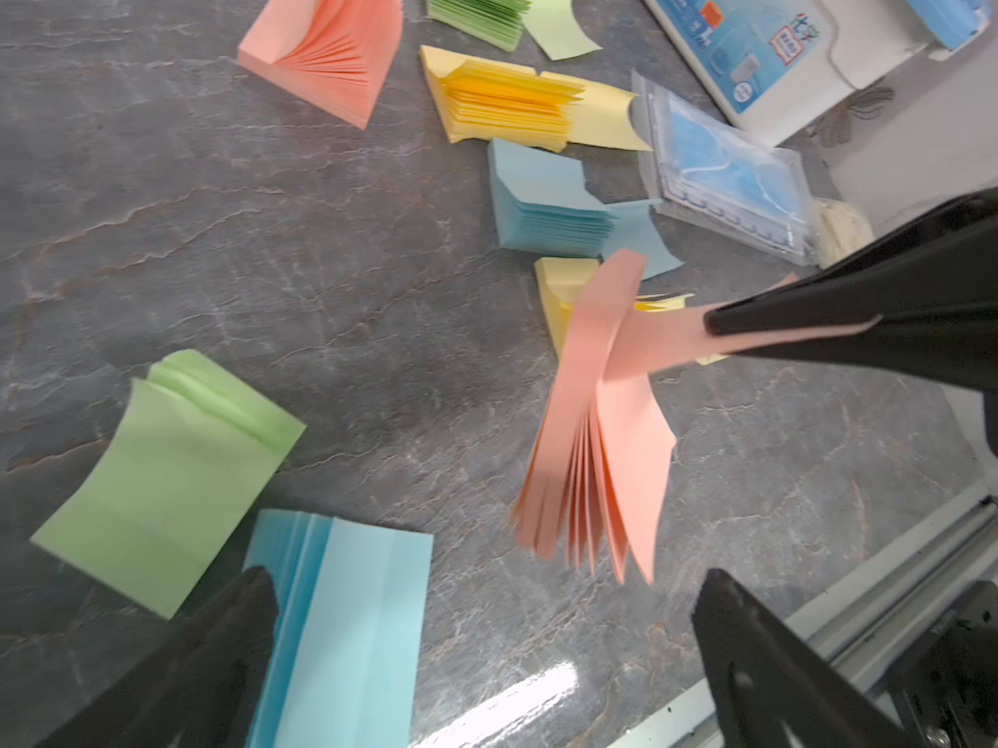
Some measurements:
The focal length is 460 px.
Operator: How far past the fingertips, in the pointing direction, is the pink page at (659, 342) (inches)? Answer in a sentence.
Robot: Measured along the approach axis, the fingertips are short of the pink page at (659, 342) by 2.0 inches.
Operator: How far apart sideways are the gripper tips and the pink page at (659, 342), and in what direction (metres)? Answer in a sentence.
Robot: Lining my fingers up with the pink page at (659, 342) takes a sideways move of 0.050 metres to the right.
